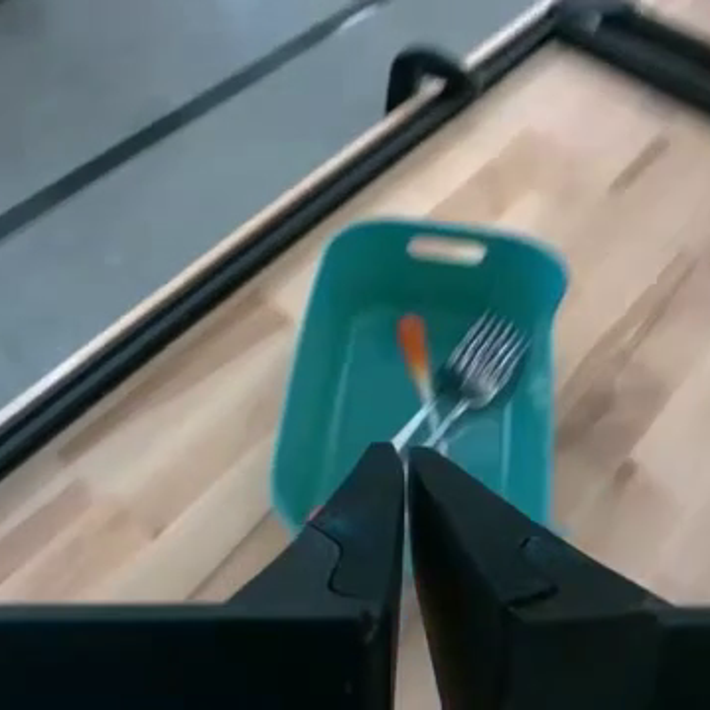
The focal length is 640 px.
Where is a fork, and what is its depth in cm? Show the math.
Location: (488, 354)
Endpoints: (438, 375), (482, 405)
Size in the image = √((482 − 438)² + (405 − 375)²) = 53 px
True size ≈ 3.4 cm
Distance = focal length × true size / size in the image = 640 × 3.4 / 53 = 41.1 cm
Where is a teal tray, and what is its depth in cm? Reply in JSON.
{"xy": [448, 273], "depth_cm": 41.2}
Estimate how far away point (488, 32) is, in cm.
205.8
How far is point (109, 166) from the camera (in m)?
1.72
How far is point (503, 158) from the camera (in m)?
0.53
